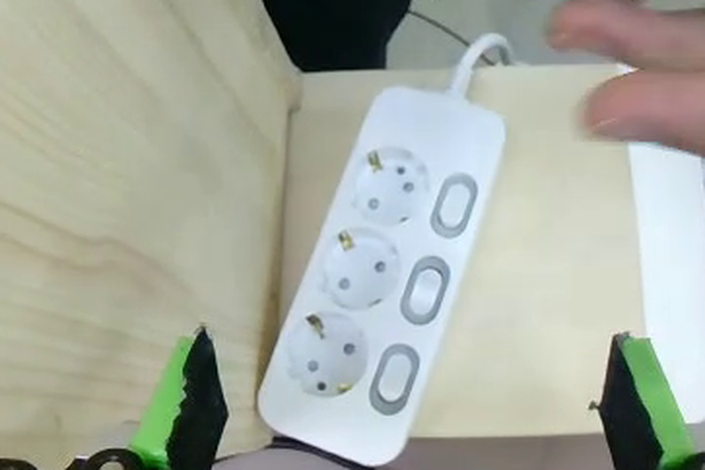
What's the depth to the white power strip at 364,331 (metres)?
Relative to the camera, the white power strip at 364,331 sits at a depth of 0.306 metres.
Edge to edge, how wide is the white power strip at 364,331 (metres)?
The breadth of the white power strip at 364,331 is about 0.069 metres.
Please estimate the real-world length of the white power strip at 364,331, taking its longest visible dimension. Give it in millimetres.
In the real world, the longest dimension of the white power strip at 364,331 is about 176 millimetres.
